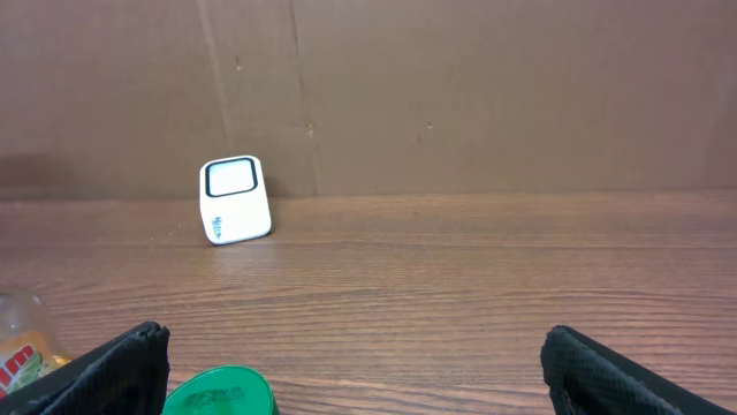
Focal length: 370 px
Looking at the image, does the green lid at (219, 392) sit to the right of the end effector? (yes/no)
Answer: no
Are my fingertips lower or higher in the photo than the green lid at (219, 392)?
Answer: higher
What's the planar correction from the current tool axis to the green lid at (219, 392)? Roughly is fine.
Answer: left by 8 cm, then down by 11 cm
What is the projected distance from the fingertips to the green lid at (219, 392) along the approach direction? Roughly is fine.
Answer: about 7 cm
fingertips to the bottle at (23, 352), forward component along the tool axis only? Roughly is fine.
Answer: about 9 cm
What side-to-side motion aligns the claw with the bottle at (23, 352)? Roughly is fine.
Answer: left by 21 cm
